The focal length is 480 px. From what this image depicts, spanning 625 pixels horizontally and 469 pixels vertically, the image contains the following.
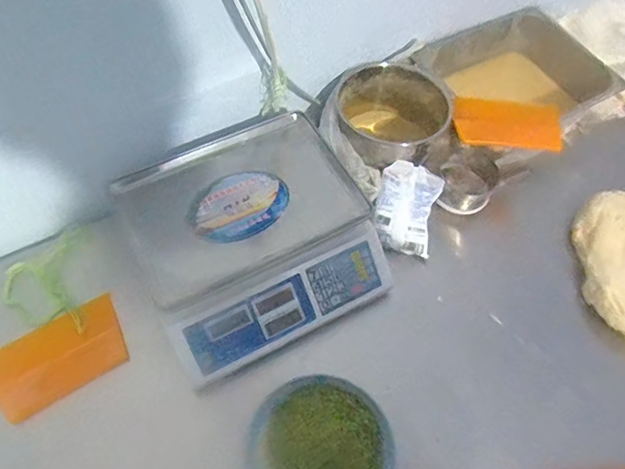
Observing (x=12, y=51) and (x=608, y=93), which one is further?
(x=608, y=93)

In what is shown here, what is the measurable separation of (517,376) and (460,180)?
0.35 m

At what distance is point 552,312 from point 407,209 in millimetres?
288

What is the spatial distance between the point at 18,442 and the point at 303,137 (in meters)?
0.61

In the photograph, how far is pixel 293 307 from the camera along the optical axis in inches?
27.60

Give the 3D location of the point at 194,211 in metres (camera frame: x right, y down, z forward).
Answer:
(-0.174, -0.034, 0.713)

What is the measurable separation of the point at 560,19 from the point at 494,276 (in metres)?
0.68

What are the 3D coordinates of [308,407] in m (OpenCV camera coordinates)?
(-0.006, 0.236, 0.662)

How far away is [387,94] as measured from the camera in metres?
0.92

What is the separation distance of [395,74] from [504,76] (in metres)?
0.34

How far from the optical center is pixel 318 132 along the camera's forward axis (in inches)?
31.69

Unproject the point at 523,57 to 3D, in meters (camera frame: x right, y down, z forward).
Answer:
(0.443, -0.370, 1.013)

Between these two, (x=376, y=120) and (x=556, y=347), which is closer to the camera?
(x=556, y=347)

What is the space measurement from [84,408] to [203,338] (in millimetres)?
231

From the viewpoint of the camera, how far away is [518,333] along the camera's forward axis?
77.0 cm

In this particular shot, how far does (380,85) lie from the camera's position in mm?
914

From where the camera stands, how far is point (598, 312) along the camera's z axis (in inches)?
30.57

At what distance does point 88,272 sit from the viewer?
77.4cm

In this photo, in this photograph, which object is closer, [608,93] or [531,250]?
[531,250]

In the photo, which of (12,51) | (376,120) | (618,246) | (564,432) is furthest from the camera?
(376,120)

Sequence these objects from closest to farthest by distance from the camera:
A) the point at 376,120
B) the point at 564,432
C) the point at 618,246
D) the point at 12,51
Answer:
1. the point at 12,51
2. the point at 564,432
3. the point at 618,246
4. the point at 376,120

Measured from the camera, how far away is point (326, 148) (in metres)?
0.77

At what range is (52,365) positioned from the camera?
0.72 metres
